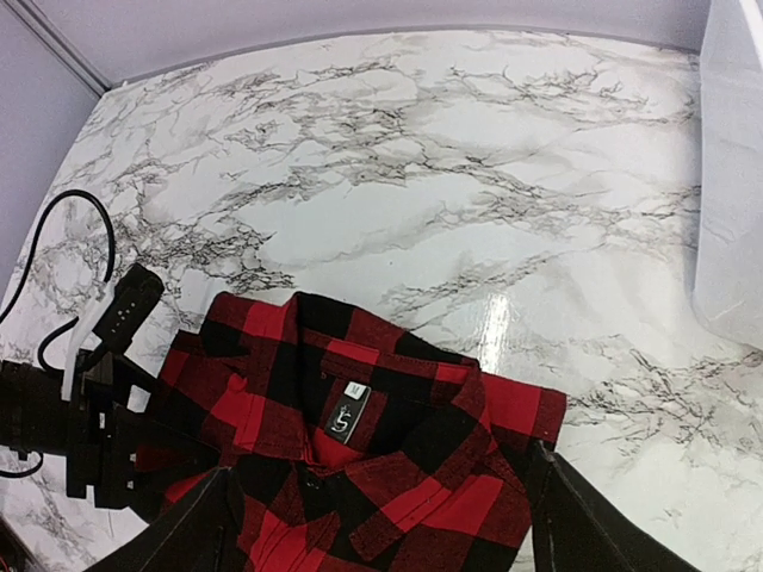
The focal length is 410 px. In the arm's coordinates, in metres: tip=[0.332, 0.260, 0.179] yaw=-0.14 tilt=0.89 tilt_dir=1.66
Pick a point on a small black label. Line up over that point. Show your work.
Small black label: at (346, 416)
Going straight down, the gripper lands at: (436, 467)
Error right in the image ~ -0.053 m
Error up in the image ~ 0.032 m
Image right, in the arm's axes = (cos(yaw), sin(yaw)) = (cos(-0.14), sin(-0.14)) = (0.990, -0.140)
Image up, in the arm's axes = (-sin(yaw), cos(yaw)) = (0.140, 0.990)
Move = error right * image right + error up * image up = -0.053 * (0.990, -0.140) + 0.032 * (0.140, 0.990) = (-0.048, 0.039) m
Goal = tip + move = (0.332, 0.260) + (-0.048, 0.039) = (0.284, 0.299) m
Distance to move = sqrt((-0.048)**2 + 0.039**2) = 0.062 m
Already lined up (within 0.02 m)? 0.062 >= 0.02, so no
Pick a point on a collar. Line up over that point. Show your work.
Collar: at (403, 485)
Going straight down, the gripper lands at: (436, 467)
Error right in the image ~ -0.018 m
Error up in the image ~ -0.010 m
Image right, in the arm's axes = (cos(yaw), sin(yaw)) = (cos(-0.14), sin(-0.14)) = (0.990, -0.140)
Image up, in the arm's axes = (-sin(yaw), cos(yaw)) = (0.140, 0.990)
Move = error right * image right + error up * image up = -0.018 * (0.990, -0.140) + (-0.010) * (0.140, 0.990) = (-0.019, -0.007) m
Goal = tip + move = (0.332, 0.260) + (-0.019, -0.007) = (0.313, 0.253) m
Distance to move = sqrt((-0.019)**2 + (-0.007)**2) = 0.02025 m
Already lined up (within 0.02 m)? 0.02025 >= 0.02, so no
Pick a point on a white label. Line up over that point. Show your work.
White label: at (355, 390)
Going straight down, the gripper lands at: (436, 467)
Error right in the image ~ -0.047 m
Error up in the image ~ 0.048 m
Image right, in the arm's axes = (cos(yaw), sin(yaw)) = (cos(-0.14), sin(-0.14)) = (0.990, -0.140)
Image up, in the arm's axes = (-sin(yaw), cos(yaw)) = (0.140, 0.990)
Move = error right * image right + error up * image up = -0.047 * (0.990, -0.140) + 0.048 * (0.140, 0.990) = (-0.040, 0.054) m
Goal = tip + move = (0.332, 0.260) + (-0.040, 0.054) = (0.292, 0.314) m
Distance to move = sqrt((-0.040)**2 + 0.054**2) = 0.067 m
Already lined up (within 0.02 m)? 0.067 >= 0.02, so no
